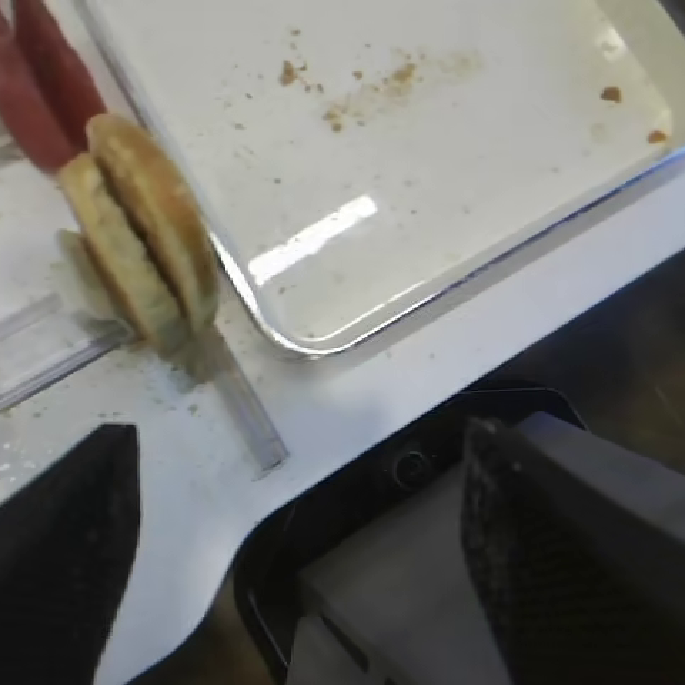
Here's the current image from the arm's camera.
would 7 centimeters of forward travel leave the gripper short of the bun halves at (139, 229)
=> yes
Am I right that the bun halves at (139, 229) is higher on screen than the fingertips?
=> Yes.
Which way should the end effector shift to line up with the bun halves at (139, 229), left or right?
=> Left, no doubt.
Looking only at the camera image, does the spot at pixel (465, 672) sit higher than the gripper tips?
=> No.
